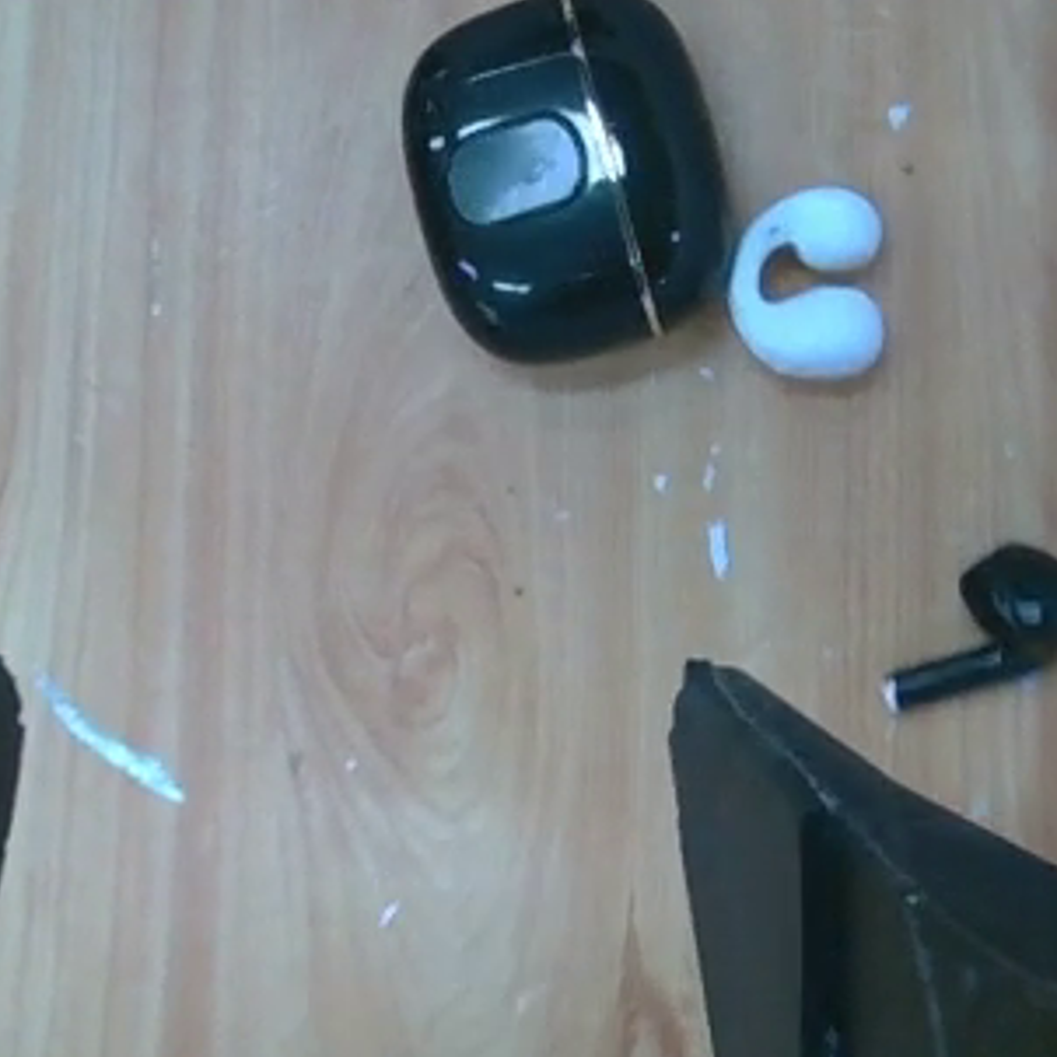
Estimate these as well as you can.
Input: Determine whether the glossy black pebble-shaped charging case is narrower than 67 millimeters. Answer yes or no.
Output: Yes
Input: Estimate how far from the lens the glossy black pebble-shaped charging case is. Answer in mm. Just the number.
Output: 216
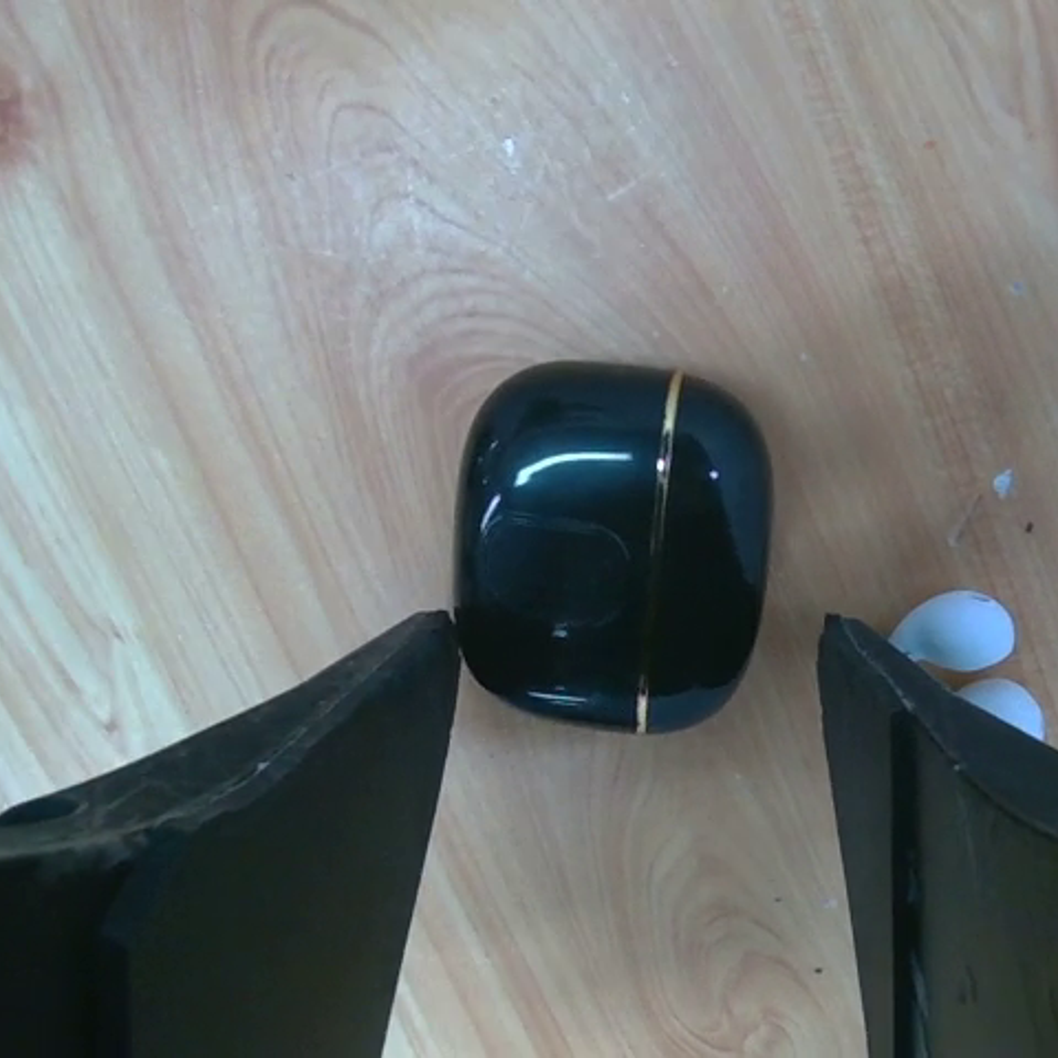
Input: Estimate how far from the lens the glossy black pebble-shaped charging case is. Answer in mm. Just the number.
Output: 128
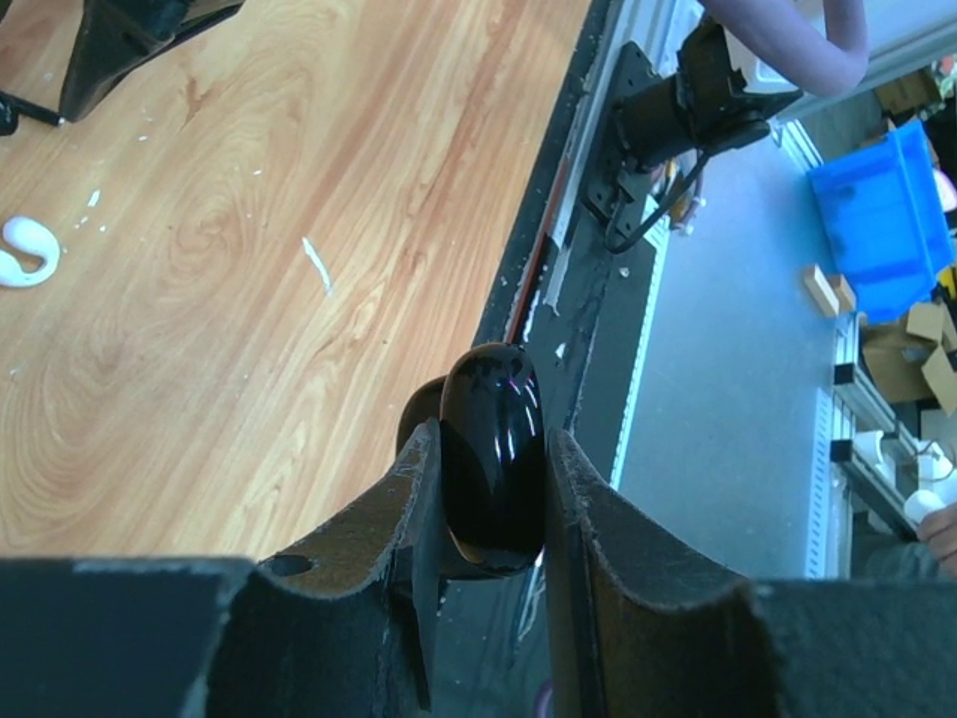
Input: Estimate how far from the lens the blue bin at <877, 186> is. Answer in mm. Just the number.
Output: 832
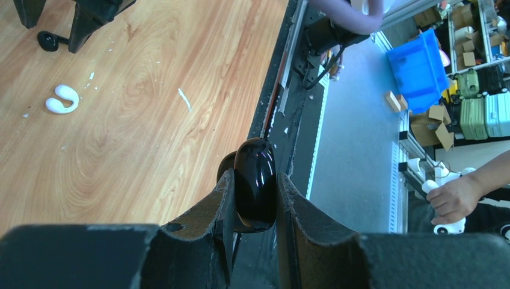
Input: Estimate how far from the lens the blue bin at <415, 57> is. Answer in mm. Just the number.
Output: 808
